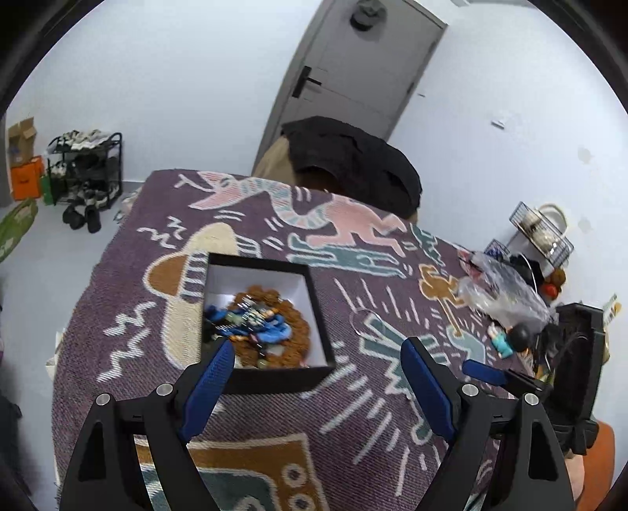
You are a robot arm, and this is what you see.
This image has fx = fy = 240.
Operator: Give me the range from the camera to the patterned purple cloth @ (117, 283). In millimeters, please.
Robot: The patterned purple cloth @ (117, 283) has a depth from the camera of 193 millimeters.
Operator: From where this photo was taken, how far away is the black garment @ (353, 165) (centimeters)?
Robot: The range from the camera to the black garment @ (353, 165) is 65.3 centimeters.
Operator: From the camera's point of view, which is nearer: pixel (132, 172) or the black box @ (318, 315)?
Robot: Between pixel (132, 172) and the black box @ (318, 315), the one more in the foreground is the black box @ (318, 315).
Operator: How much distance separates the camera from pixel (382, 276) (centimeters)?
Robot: The camera sees pixel (382, 276) at a depth of 40.2 centimeters.
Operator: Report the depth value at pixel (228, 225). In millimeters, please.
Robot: Seen from the camera, pixel (228, 225) lies at a depth of 346 millimeters.
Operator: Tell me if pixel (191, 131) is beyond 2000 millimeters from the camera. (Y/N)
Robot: N.
